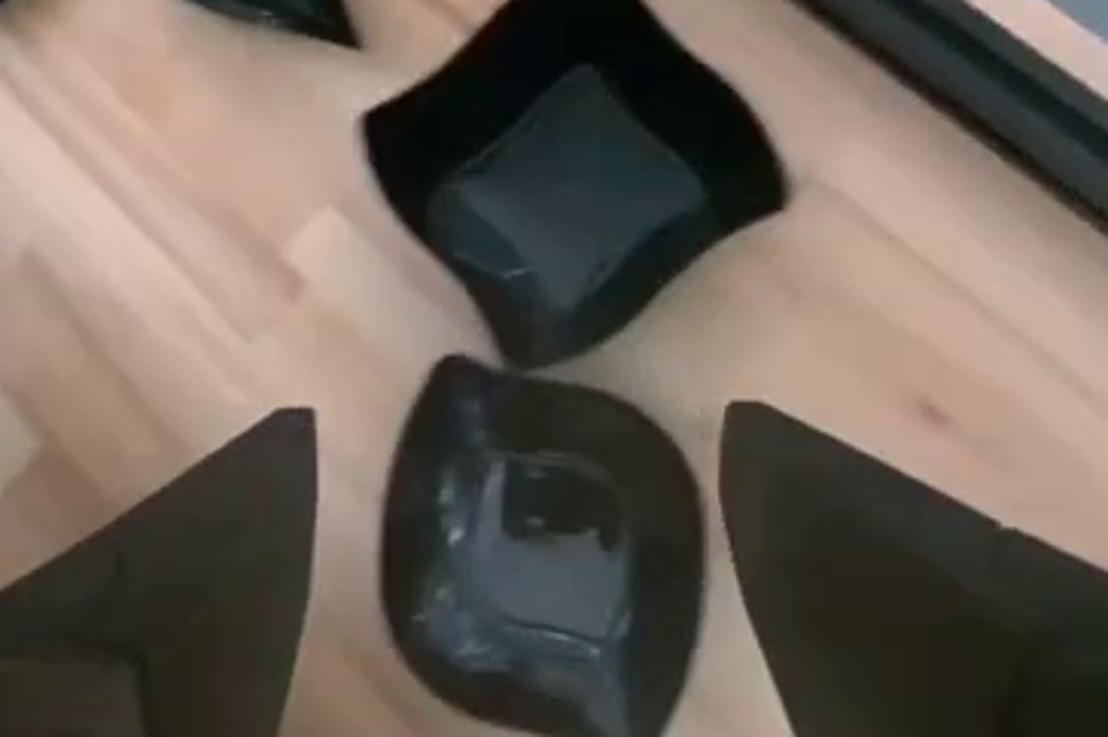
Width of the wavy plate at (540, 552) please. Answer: about 8.4 centimetres
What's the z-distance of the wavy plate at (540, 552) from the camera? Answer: about 26.2 centimetres
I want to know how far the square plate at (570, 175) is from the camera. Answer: about 28.7 centimetres
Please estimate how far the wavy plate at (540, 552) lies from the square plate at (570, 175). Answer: about 10.6 centimetres
